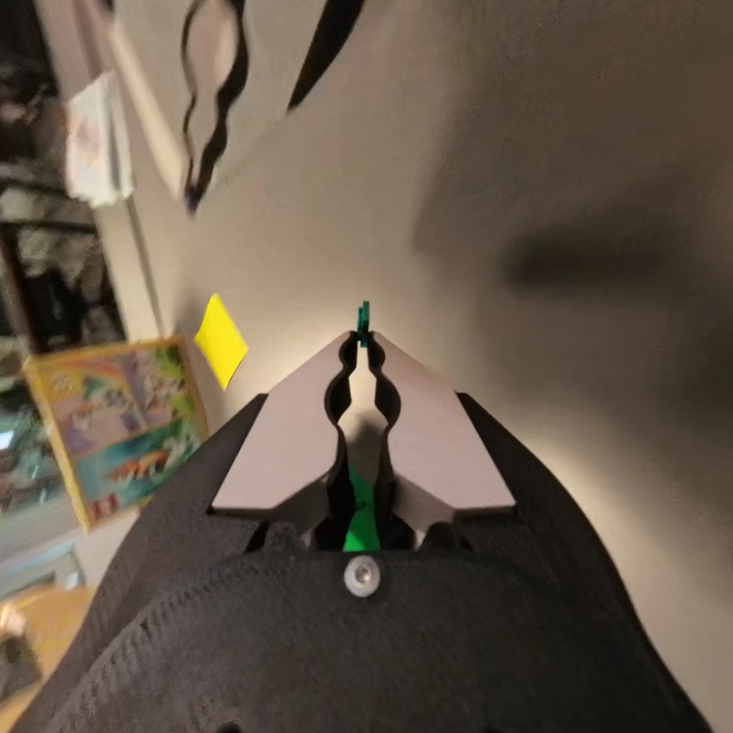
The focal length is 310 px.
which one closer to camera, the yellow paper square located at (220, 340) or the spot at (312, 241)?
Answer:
spot at (312, 241)
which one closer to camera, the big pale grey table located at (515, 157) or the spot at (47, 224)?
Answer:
big pale grey table located at (515, 157)
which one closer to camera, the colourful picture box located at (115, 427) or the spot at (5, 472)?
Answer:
colourful picture box located at (115, 427)
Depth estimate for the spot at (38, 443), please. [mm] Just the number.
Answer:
4693
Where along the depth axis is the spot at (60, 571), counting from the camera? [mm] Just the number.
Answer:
3453
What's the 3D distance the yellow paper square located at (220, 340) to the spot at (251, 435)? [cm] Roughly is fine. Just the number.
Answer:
30
